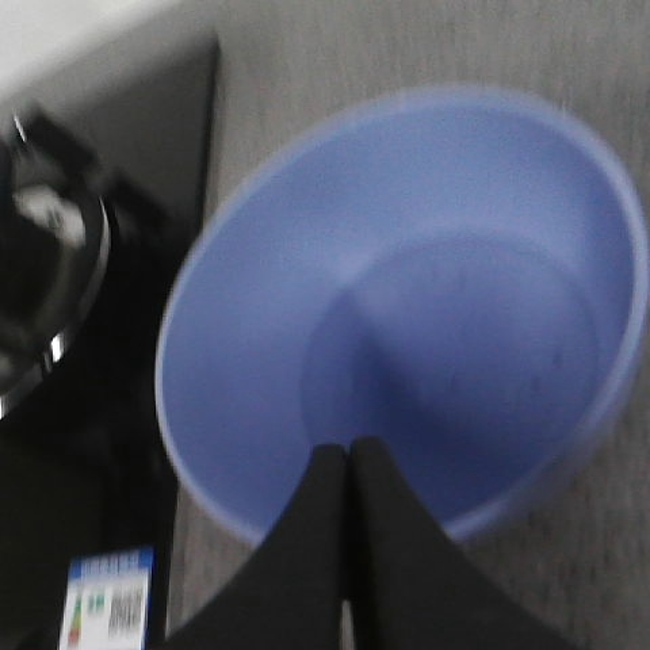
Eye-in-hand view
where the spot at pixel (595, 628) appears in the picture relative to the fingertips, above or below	below
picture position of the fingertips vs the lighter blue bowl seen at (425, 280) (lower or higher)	lower
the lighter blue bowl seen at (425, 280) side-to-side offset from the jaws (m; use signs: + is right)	0.030
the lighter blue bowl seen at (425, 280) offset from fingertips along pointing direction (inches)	5.7
